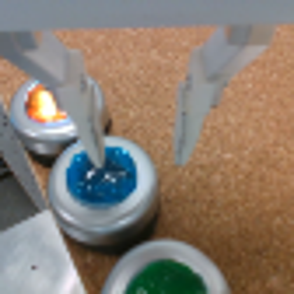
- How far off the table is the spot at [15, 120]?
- 1.2 in
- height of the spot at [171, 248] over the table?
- 1.4 in
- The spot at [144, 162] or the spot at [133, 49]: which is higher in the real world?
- The spot at [144, 162]
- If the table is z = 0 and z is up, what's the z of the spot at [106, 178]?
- 1.9 in
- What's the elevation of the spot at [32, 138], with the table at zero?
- 1.1 in
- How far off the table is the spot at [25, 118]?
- 1.3 in
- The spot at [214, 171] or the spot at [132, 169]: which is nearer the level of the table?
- The spot at [214, 171]
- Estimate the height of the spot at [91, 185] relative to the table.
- 1.8 in
